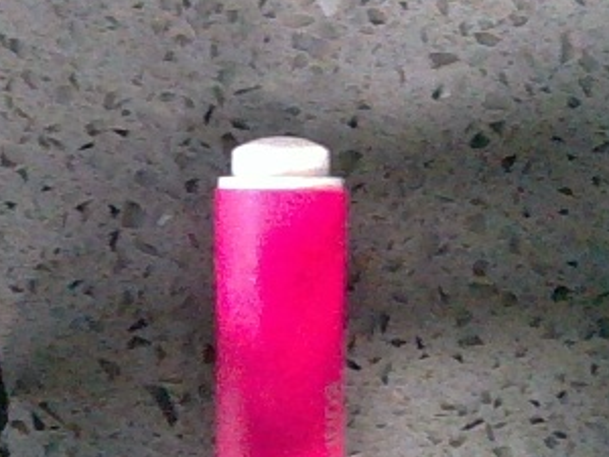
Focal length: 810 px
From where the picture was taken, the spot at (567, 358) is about 104 mm away.
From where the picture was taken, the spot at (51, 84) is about 101 mm away.
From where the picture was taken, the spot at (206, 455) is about 104 mm away.
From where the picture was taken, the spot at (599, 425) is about 105 mm away.
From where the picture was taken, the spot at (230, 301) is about 93 mm away.
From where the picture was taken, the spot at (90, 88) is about 101 mm away.
